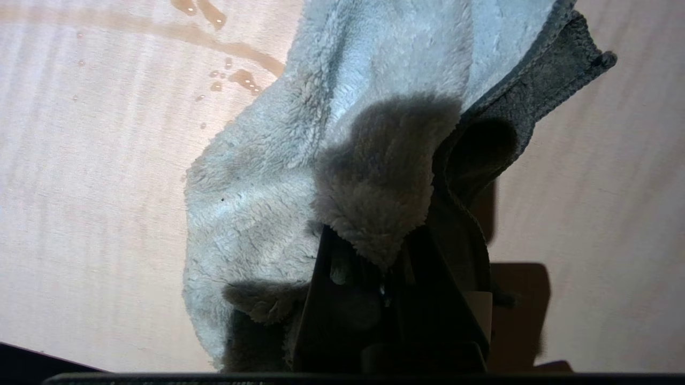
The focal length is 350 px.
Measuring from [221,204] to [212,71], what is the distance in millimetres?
49

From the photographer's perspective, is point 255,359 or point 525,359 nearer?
point 255,359

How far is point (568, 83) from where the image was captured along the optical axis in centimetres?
11.7

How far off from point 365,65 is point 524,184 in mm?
73

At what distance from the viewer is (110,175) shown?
136 mm

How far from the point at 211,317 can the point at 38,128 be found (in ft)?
0.334

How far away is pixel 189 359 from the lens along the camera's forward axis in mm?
148

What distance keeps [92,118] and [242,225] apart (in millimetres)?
75

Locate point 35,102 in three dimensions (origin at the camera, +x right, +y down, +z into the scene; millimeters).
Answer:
(-120, -36, 133)

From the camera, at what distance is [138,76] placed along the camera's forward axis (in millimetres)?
129

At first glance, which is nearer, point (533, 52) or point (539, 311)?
point (533, 52)

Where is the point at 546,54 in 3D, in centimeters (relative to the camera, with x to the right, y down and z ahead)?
(6.8, -4.7, 11.5)

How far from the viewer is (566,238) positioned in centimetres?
12.9

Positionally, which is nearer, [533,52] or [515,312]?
[533,52]

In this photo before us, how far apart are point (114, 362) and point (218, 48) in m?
0.141

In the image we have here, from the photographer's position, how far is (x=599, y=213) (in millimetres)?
127

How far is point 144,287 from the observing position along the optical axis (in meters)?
0.143

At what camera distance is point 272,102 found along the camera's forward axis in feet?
0.391

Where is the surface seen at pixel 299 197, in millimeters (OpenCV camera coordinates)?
(-15, 1, 119)

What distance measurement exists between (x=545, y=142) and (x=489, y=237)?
40mm

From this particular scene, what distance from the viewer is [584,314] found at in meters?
0.134
